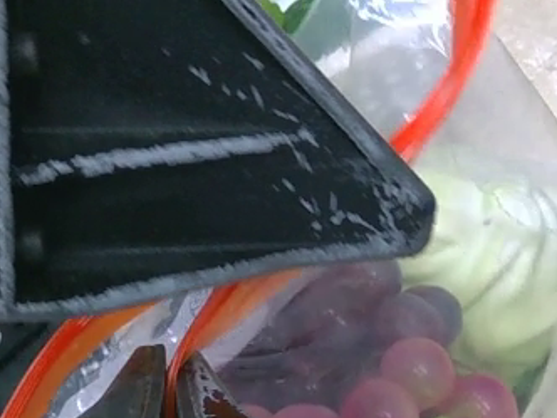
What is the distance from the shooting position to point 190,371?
0.12 meters

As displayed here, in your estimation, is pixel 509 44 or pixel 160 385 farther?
pixel 509 44

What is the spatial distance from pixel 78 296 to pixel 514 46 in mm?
314

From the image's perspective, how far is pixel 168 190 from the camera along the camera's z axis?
11.7cm

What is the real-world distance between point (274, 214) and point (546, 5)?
29.8 cm

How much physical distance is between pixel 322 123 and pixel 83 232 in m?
0.04

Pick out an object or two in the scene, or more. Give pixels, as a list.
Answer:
- pale-green cabbage [499, 247]

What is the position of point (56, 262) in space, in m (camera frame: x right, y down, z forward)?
(-0.035, 0.008, 0.111)

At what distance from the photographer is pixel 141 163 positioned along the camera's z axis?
0.369 feet

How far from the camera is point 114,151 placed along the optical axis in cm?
11.0

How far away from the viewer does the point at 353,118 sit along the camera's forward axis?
12.4 cm

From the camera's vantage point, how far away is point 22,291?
4.19 inches

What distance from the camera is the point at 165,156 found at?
114 mm

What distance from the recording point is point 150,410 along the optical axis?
0.324 ft

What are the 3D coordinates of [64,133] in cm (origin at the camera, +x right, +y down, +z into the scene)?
(-3.2, -1.1, 10.6)
